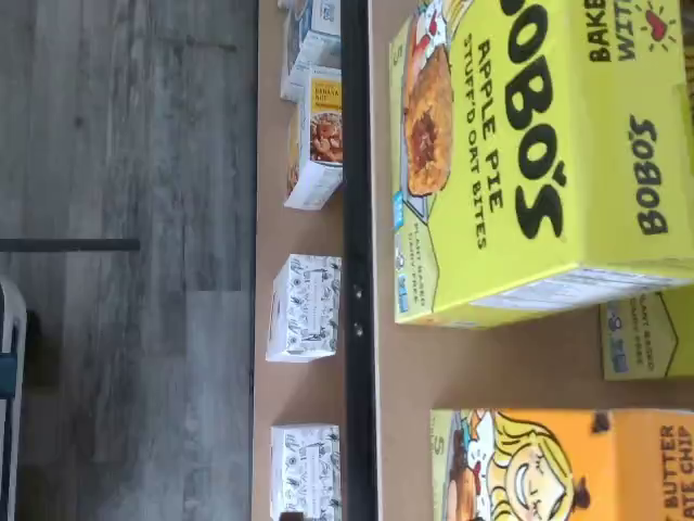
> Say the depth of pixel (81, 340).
96.8 cm
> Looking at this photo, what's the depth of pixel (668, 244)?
19.0 cm
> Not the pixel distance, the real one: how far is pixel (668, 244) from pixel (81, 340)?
92.8 cm
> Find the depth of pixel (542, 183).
20.6 cm
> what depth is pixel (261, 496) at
92.4 cm
